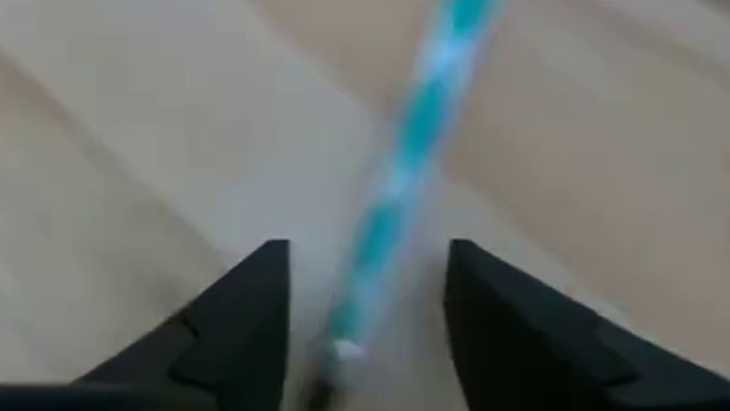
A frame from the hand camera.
[request] how far do the fingers have to go forward to get to the teal handle near (441, 86)
Answer in cm. Format: JSON
[reply] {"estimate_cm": 3.0}
[request] Calculate the end-effector-frame translation, excluding approach, that aligns the gripper with the teal handle near (441, 86). Answer in cm. Format: JSON Positive means right and down.
[reply] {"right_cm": 1.6, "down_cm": -2.5}
